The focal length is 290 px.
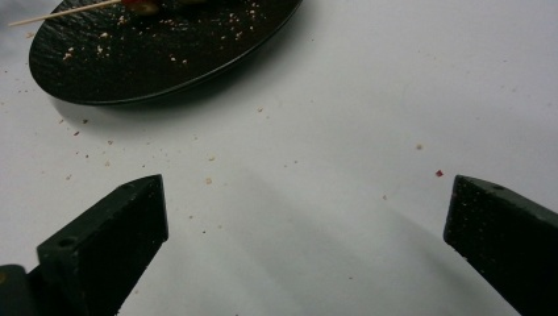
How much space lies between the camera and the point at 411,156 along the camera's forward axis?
0.132 meters

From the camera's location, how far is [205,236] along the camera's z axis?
0.130 metres

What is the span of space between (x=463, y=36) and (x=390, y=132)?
84 mm

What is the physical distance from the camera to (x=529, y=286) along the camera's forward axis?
65 millimetres

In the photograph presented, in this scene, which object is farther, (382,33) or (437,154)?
(382,33)

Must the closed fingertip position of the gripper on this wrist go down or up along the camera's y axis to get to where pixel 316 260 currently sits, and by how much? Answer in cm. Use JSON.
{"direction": "down", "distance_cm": 3.3}

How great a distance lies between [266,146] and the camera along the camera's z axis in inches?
5.92

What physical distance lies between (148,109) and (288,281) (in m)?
0.138

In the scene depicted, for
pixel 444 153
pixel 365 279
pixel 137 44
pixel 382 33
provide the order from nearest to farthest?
pixel 365 279
pixel 444 153
pixel 382 33
pixel 137 44

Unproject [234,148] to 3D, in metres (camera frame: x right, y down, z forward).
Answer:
(-0.023, -0.006, 0.154)

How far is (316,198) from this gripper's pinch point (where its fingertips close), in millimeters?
22

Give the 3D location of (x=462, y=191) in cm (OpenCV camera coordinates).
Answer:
(5.3, 1.0, 8.2)

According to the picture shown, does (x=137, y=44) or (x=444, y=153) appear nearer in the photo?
(x=444, y=153)

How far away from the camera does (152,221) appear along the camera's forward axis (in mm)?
81

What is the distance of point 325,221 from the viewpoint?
123 mm

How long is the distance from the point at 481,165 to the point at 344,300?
0.274ft

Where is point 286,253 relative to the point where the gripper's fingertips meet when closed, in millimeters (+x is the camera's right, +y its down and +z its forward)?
(-5, 32, 7)

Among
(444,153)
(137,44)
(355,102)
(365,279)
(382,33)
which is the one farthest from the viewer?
(137,44)

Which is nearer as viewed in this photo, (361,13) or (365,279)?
(365,279)

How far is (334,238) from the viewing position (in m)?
0.119

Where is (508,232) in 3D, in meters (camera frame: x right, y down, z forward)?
(0.056, 0.018, 0.068)

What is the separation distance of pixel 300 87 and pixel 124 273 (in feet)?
0.434

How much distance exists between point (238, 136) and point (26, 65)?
0.720ft

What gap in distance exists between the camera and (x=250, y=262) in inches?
4.72

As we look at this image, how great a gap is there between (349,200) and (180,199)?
3.23 inches

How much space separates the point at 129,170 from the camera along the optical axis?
159 mm

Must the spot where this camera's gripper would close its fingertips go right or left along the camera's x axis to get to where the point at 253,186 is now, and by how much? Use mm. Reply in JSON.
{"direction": "left", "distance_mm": 21}
